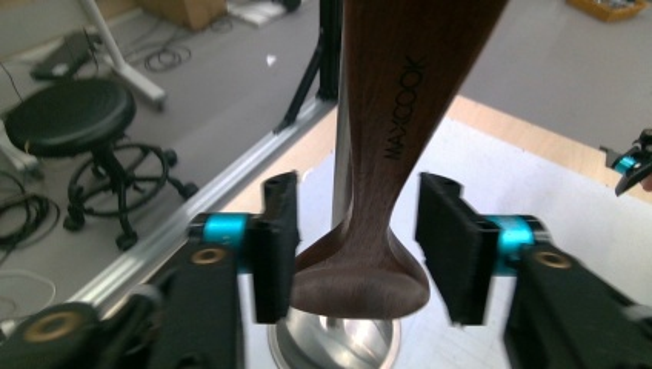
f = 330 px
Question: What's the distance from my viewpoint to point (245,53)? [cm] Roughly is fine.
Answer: 192 cm

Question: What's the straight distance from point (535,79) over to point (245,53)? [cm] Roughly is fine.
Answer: 161 cm

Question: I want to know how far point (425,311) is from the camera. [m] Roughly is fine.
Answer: 0.39 m

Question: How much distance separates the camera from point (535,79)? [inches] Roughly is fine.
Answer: 70 in

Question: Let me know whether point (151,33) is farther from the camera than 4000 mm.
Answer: no

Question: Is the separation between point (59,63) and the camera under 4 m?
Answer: yes

